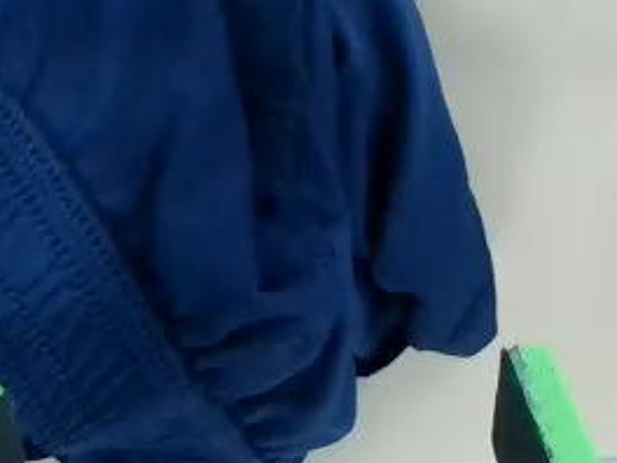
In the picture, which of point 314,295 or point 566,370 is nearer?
point 314,295

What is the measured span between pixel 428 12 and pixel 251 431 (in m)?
0.14

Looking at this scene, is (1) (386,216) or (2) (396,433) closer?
(1) (386,216)

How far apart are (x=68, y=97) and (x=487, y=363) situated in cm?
18.2

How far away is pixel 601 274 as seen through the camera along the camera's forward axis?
0.29 meters

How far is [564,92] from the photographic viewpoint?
269 millimetres

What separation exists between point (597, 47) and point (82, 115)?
0.18 meters

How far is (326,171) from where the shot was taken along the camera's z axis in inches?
6.80

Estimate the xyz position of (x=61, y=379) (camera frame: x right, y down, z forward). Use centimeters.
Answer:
(-4.8, 2.9, 16.0)

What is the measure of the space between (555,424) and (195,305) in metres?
0.07

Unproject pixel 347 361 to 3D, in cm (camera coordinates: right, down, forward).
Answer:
(0.8, 2.7, 17.4)

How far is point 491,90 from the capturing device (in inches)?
10.43

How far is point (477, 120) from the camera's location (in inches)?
10.49

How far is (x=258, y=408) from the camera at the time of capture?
17.7cm

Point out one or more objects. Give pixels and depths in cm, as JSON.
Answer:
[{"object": "garment", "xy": [125, 111], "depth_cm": 15.7}]

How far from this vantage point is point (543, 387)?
12.6cm

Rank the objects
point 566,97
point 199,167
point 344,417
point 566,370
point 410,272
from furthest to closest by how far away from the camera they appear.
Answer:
point 566,370
point 566,97
point 410,272
point 344,417
point 199,167

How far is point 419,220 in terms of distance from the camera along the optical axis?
203 millimetres
